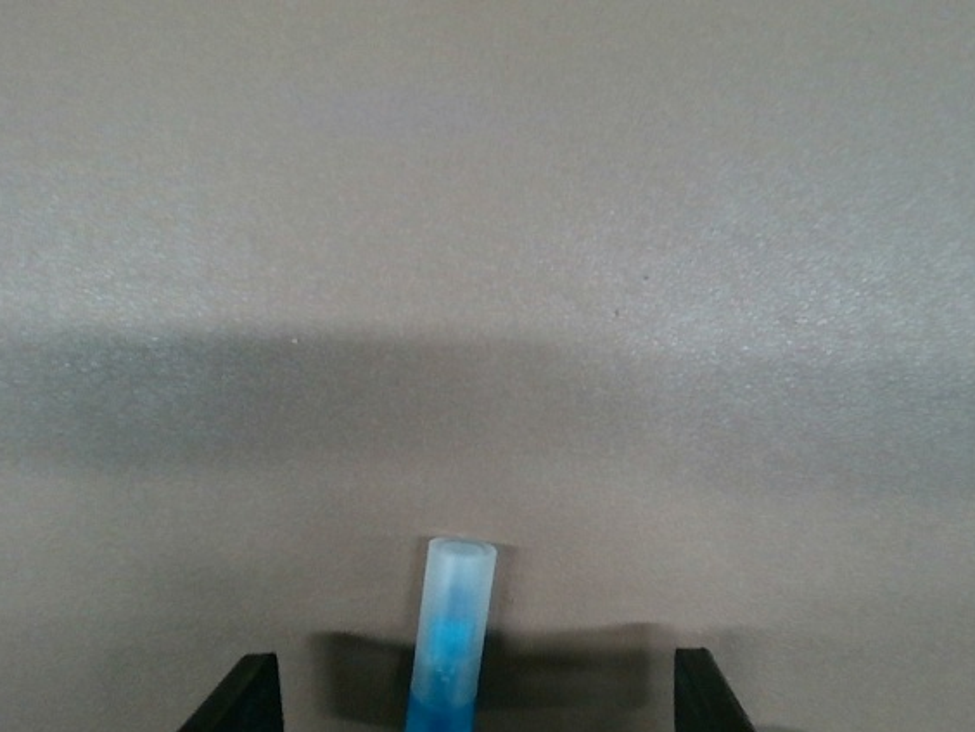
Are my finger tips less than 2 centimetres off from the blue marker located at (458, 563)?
No.
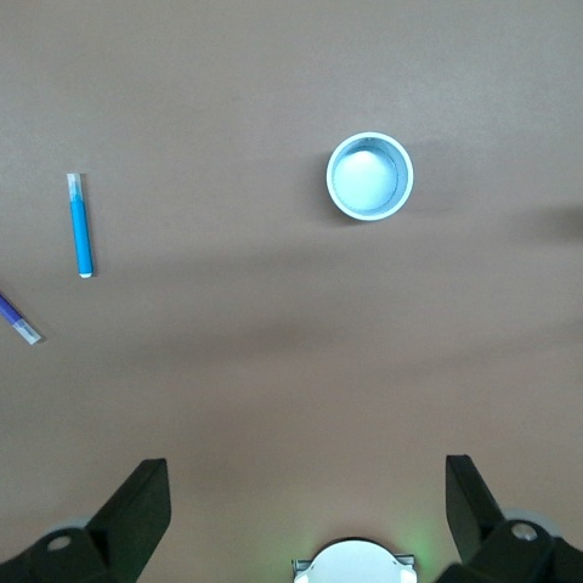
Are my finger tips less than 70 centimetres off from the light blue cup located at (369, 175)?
Yes.
